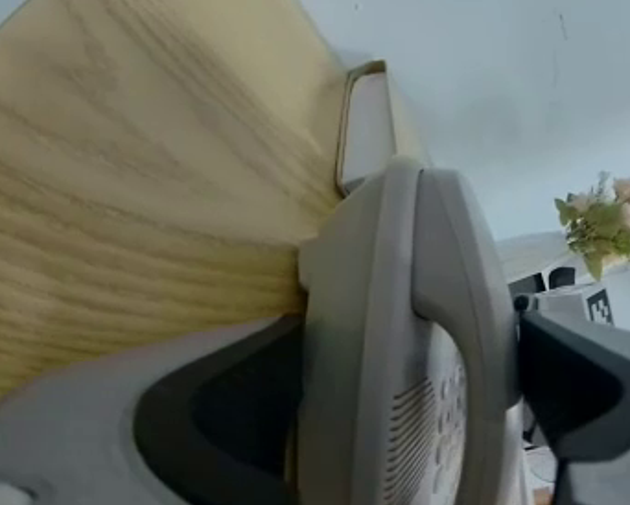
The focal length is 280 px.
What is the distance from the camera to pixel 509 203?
0.55m

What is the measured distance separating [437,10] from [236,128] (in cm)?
22.0

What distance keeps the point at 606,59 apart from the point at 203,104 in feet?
1.46

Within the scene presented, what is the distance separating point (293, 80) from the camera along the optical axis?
0.17m

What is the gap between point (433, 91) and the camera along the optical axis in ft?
0.88

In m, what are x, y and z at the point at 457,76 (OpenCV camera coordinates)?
(0.151, -0.198, 0.243)

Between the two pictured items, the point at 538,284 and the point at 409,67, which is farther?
the point at 538,284

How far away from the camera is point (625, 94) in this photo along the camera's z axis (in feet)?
0.66

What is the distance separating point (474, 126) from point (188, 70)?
36.3 cm

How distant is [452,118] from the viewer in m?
0.31

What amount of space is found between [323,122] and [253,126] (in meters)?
0.07

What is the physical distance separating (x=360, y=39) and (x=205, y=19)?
171mm

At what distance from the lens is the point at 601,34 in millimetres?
136

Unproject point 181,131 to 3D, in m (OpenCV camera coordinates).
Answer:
(-0.052, -0.041, 0.101)

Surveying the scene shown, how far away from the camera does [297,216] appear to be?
148 mm

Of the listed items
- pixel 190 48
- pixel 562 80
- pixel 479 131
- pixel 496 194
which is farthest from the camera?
pixel 496 194

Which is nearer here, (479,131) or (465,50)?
(465,50)

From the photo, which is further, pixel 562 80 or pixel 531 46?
pixel 562 80

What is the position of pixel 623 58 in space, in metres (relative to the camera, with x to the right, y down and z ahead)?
(0.382, -0.240, 0.149)

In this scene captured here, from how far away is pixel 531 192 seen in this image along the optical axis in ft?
1.66

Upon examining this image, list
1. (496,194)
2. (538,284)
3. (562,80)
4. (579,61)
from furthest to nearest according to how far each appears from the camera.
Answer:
(538,284), (496,194), (562,80), (579,61)

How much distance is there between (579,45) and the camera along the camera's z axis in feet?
0.53

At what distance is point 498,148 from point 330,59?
1.045 feet
